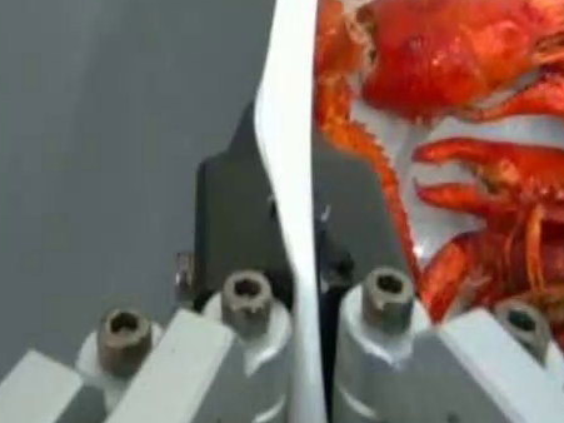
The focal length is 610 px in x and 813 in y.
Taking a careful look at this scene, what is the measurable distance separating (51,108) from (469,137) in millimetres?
123

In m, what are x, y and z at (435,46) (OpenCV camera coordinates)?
(0.043, -0.035, 0.175)

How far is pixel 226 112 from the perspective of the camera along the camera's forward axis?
18.6 cm

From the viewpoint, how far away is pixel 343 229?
11.6 cm

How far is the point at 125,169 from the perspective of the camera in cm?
17.3

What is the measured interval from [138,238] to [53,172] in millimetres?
28

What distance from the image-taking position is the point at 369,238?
0.115 metres

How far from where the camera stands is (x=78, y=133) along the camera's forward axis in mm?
171

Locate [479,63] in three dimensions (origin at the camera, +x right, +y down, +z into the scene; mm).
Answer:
(56, -32, 179)

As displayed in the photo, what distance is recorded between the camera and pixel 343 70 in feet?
0.576

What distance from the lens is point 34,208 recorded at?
0.163 metres

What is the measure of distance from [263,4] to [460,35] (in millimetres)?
63

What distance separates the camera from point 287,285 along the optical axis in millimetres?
108

